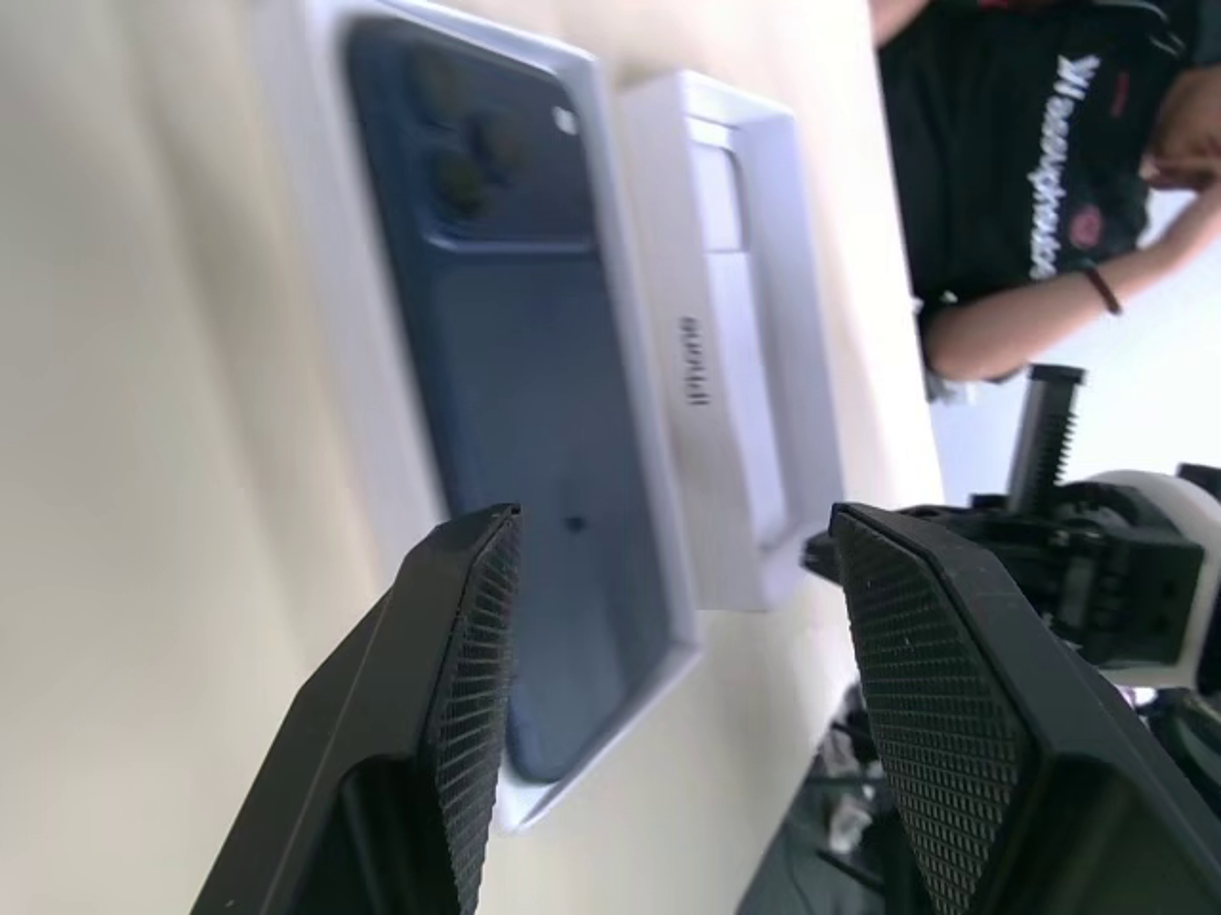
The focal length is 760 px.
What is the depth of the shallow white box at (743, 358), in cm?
27.0
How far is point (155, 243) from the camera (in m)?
0.122
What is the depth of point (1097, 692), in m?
0.061
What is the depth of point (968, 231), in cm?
92.0
